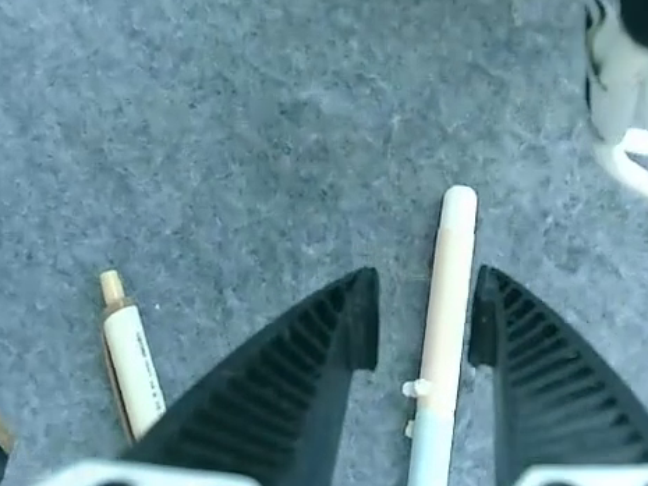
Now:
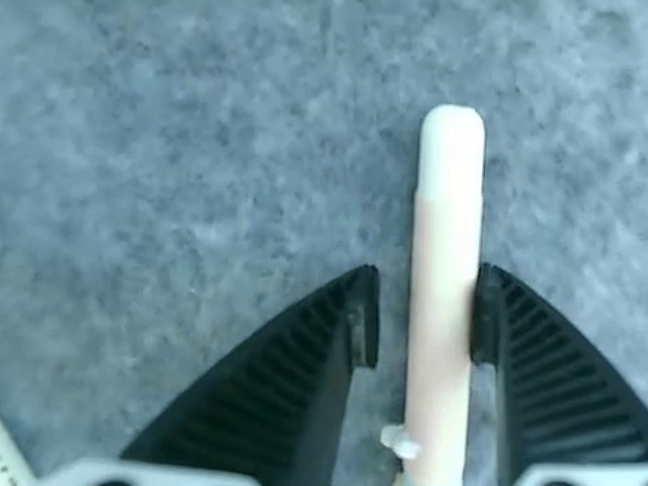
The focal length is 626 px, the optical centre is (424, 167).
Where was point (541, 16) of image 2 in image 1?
[500, 145]
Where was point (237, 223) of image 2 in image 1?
[325, 246]
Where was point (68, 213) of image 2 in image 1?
[225, 236]
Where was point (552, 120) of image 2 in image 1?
[505, 199]
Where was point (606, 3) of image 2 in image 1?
[534, 141]
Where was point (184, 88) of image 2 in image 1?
[304, 168]
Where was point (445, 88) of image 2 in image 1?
[448, 179]
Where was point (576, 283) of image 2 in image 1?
hidden
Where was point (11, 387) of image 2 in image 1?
[161, 349]
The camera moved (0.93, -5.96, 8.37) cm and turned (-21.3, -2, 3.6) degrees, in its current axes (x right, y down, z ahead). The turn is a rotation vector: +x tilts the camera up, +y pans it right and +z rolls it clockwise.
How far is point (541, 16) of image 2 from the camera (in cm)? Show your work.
In image 1: (500, 145)
Lens distortion: small
Corrected for the turn = (500, 145) rotated by (21.3, 2, -3.6) degrees = (521, -110)
Disparity in y = -110 − 16 = -126 px
Pixels from centre = -110 − 167 = -277 px
Depth = (focal length × move down − pixels from centre × move ahead) ÷ disparity = (626 × (-5.96) − (-277) × 8.37) ÷ (-126) = (-3730.96 − (-2318.49)) ÷ (-126) = -1412.47 ÷ (-126) = 11.2 cm
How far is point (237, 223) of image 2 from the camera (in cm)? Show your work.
In image 1: (325, 246)
Lens distortion: small
Corrected for the turn = (325, 246) rotated by (21.3, 2, -3.6) degrees = (343, 16)
Disparity in y = 16 − 223 = -207 px
Pixels from centre = 16 − 167 = -151 px
Depth = (focal length × move down − pixels from centre × move ahead) ÷ disparity = (626 × (-5.96) − (-151) × 8.37) ÷ (-207) = (-3730.96 − (-1263.87)) ÷ (-207) = -2467.09 ÷ (-207) = 11.9 cm
